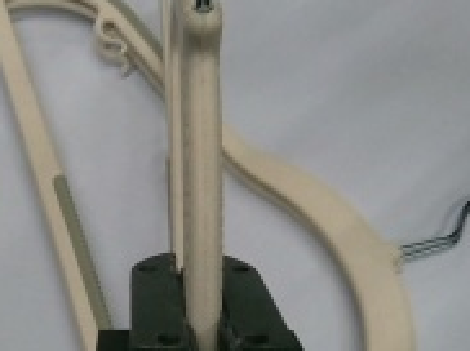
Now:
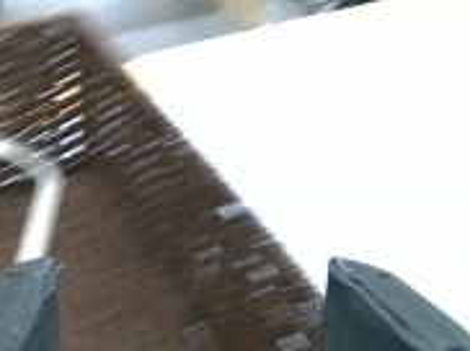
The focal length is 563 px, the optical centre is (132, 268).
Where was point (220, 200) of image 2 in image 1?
out of view
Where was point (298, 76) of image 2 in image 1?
out of view
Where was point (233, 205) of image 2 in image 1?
out of view
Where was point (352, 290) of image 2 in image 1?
on the gripper
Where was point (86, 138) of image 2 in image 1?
out of view
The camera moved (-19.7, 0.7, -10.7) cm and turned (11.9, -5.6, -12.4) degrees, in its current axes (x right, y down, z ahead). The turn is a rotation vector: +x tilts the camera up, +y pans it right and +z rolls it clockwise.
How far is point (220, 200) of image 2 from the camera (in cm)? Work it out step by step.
Match in image 1: out of view, so can't triangulate
Depth: about 24.2 cm
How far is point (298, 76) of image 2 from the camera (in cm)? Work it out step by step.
Match in image 1: out of view, so can't triangulate
Depth: about 51.4 cm
